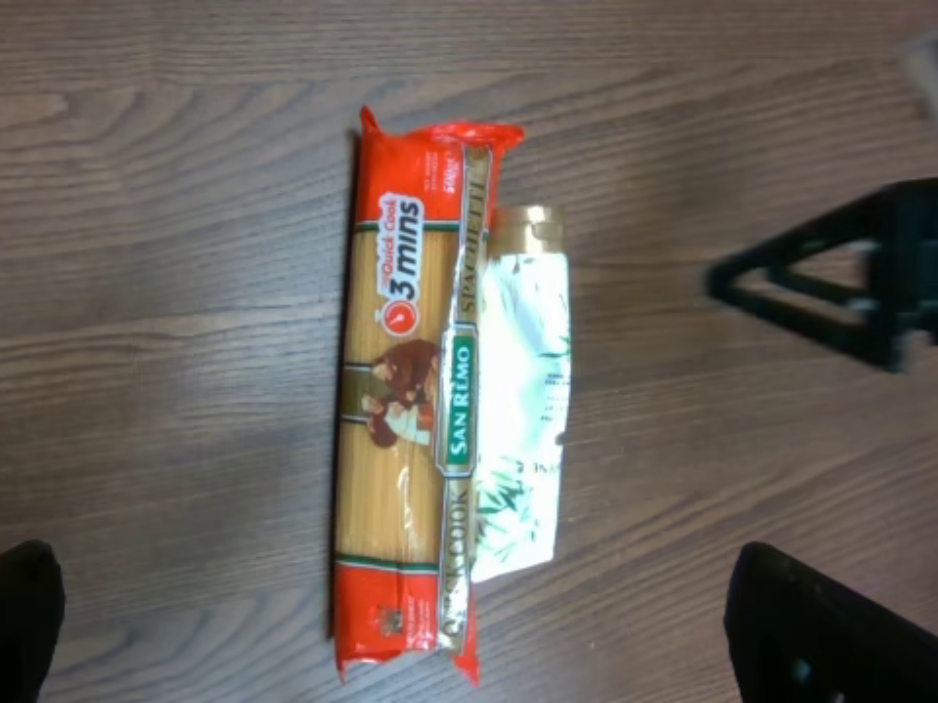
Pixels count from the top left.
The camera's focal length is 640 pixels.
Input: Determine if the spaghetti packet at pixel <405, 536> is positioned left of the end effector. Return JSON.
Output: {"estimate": false}
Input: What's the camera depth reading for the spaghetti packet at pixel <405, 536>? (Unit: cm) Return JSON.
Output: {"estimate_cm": 33.5}
